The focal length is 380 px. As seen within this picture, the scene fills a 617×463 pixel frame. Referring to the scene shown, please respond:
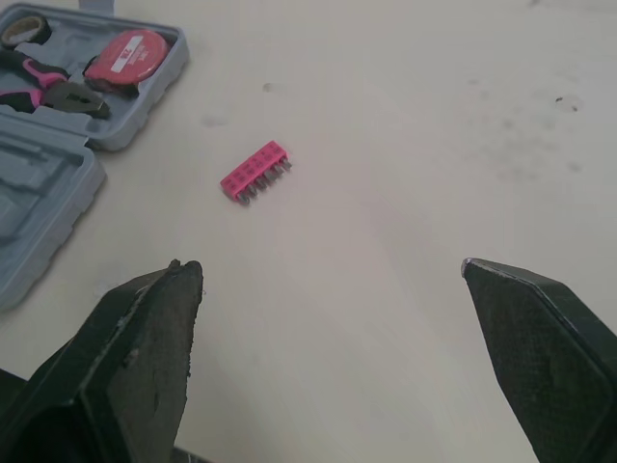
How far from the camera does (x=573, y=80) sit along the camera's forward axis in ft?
0.86

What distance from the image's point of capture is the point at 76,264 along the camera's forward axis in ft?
0.81

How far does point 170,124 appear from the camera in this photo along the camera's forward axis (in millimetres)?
290

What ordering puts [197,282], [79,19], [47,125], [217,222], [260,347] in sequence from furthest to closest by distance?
[79,19], [47,125], [217,222], [260,347], [197,282]

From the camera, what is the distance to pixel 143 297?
0.07 meters

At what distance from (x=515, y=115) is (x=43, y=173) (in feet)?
1.09

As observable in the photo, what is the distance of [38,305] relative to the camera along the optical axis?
9.36 inches

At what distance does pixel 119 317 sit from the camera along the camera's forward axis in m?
0.06

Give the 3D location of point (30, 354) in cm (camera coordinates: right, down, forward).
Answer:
(-16.7, 7.3, 22.5)

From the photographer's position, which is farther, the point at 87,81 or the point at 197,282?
the point at 87,81

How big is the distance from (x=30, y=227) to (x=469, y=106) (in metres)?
0.31

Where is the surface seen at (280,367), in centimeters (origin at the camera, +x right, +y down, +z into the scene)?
(-1.6, 7.2, 20.2)

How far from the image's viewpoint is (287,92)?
0.944 feet

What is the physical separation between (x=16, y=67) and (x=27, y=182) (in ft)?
0.43

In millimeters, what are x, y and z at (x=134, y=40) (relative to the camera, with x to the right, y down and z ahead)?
(-144, -158, 308)

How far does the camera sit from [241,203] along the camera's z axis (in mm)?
250

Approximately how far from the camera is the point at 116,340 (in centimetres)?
5.9

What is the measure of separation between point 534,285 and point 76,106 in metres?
0.33

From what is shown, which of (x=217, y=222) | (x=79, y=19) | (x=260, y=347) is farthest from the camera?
(x=79, y=19)

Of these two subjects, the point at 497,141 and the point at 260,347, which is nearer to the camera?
the point at 260,347

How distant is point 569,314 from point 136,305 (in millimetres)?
75

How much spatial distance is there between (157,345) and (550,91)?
11.75 inches

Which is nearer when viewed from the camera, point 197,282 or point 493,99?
point 197,282
